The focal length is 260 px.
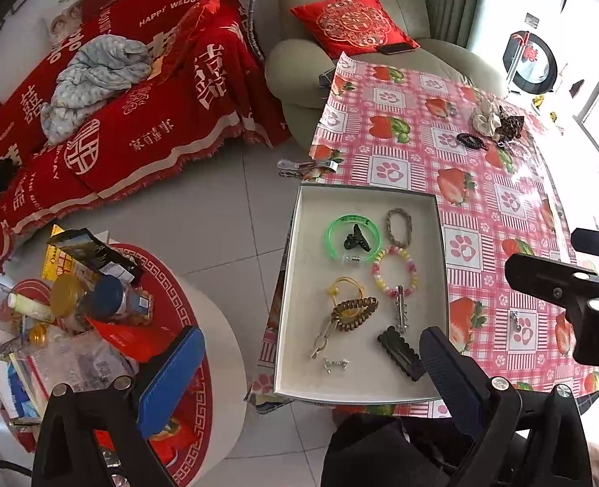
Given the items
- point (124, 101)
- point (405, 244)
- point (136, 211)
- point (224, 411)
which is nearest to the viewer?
point (405, 244)

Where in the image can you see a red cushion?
(351, 20)

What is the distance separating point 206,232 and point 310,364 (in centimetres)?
86.4

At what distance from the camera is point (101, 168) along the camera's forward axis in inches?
36.28

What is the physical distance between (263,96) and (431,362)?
1.028m

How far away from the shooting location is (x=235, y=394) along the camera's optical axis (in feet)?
2.088

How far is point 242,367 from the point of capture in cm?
74.7

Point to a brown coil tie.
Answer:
(355,309)

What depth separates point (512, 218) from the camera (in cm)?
35.8

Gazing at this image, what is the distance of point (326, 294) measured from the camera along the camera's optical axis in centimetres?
33.7

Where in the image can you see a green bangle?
[343, 223]

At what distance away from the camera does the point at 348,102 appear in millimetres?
510

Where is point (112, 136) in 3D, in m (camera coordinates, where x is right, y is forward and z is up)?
(-0.816, 0.844, 0.470)

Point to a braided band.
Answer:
(399,227)

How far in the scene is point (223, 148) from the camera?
1222mm

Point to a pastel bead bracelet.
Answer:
[395, 271]

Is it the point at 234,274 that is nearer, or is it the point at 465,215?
the point at 465,215

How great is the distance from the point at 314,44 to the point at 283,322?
1.049 meters

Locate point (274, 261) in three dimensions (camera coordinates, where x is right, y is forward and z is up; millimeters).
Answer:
(-91, 959, -67)

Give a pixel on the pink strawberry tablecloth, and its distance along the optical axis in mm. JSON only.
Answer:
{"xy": [515, 201], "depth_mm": 371}

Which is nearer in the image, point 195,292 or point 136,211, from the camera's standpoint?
point 195,292

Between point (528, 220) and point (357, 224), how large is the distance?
0.353 meters

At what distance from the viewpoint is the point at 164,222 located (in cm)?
108.4
